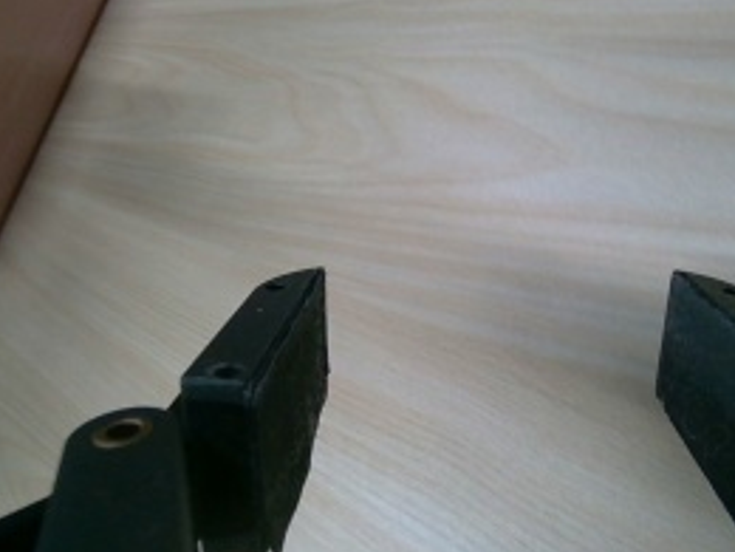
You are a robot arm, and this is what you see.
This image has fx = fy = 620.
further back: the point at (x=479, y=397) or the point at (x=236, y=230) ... the point at (x=236, y=230)
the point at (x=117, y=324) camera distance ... 0.266 m
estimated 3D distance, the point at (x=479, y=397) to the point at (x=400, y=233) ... 0.056 m
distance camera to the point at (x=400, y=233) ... 0.181 m
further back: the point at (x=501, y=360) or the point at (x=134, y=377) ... the point at (x=134, y=377)
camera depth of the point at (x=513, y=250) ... 0.154 m
